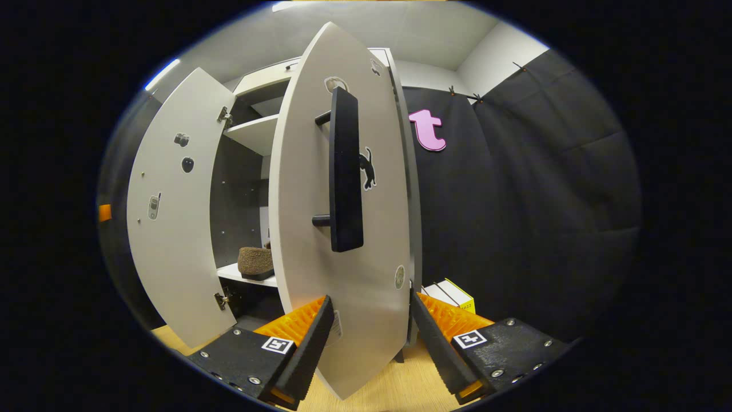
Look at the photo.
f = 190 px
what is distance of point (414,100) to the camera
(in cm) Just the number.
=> 89
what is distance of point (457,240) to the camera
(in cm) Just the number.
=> 77
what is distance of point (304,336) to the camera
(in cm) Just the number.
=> 8
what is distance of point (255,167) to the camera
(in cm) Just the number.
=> 61
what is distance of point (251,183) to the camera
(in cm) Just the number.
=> 58
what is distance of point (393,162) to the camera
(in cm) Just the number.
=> 31
